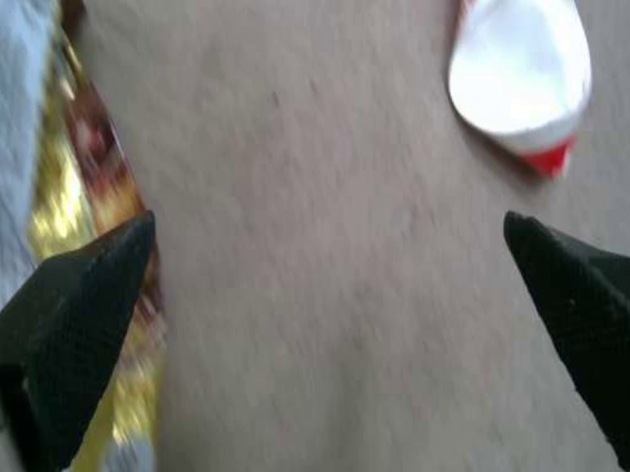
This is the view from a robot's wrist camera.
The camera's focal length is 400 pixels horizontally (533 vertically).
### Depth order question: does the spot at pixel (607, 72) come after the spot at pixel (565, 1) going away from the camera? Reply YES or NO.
YES

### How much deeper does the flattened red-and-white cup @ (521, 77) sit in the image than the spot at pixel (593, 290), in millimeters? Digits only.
167

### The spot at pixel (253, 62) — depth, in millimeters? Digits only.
204

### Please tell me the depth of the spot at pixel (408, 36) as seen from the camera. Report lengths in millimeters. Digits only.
262

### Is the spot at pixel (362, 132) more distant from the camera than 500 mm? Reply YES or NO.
NO

